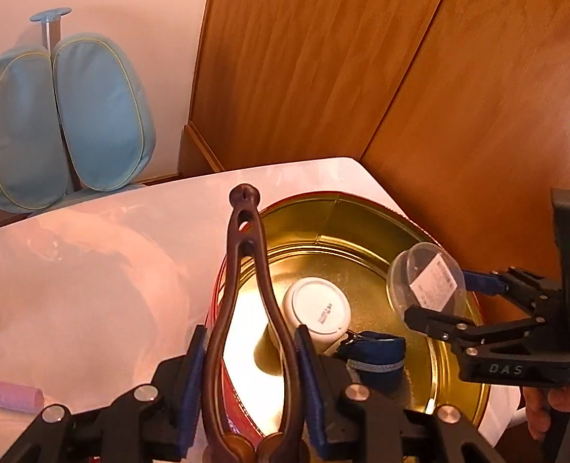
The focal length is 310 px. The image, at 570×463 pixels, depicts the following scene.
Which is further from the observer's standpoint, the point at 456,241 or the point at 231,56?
the point at 231,56

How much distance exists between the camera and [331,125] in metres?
0.569

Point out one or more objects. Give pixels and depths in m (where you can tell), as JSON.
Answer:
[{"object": "wooden wardrobe", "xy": [355, 53], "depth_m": 0.467}, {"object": "dark blue band", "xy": [376, 357]}, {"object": "blue chair", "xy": [62, 114], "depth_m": 0.510}, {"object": "purple tube", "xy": [6, 395], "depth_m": 0.139}, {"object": "white table", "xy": [77, 256], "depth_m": 0.260}]

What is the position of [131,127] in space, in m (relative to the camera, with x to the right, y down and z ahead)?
(-0.333, -0.239, 0.607)

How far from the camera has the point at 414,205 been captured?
19.54 inches

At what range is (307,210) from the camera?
0.311 meters

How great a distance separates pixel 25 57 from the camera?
374 millimetres

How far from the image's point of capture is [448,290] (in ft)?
0.740

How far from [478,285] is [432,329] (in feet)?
0.290

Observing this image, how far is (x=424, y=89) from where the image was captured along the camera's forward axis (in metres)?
0.415

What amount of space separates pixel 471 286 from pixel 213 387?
0.780ft

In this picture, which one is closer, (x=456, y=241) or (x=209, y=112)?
(x=456, y=241)

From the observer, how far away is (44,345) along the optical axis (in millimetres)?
195

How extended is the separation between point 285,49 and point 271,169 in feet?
1.160

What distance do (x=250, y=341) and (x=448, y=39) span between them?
48.1 centimetres

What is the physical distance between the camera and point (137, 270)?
0.274m

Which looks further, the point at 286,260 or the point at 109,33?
the point at 109,33

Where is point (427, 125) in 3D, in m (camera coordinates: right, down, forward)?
(0.226, -0.168, 0.434)
